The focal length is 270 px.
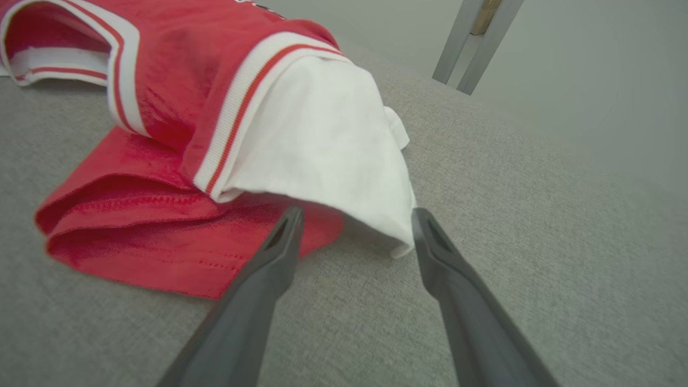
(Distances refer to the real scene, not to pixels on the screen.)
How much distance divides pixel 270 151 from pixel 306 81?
0.117ft

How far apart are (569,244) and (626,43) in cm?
49.7

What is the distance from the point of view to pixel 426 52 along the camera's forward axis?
1.927 feet

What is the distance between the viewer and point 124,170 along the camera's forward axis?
0.12 metres

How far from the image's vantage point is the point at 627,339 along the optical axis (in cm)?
13.4

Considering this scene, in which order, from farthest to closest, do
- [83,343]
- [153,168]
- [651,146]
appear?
[651,146] > [153,168] > [83,343]

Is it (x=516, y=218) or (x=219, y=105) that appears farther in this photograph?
(x=516, y=218)

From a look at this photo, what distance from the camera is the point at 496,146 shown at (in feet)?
0.77

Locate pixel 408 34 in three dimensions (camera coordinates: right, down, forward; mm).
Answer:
(141, -348, 585)

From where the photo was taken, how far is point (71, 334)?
0.10 m

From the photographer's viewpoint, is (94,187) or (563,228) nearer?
(94,187)

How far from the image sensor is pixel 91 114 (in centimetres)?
17.2

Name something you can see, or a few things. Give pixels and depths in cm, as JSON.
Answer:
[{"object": "jersey", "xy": [214, 78], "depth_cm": 12.5}]

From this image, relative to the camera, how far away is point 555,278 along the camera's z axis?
0.493 ft

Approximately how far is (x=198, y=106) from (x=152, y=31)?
58 millimetres

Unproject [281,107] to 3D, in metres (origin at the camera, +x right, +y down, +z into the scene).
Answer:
(-0.027, -0.037, 0.117)

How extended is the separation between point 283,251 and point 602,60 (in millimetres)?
646

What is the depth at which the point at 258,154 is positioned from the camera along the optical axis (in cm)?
11.5
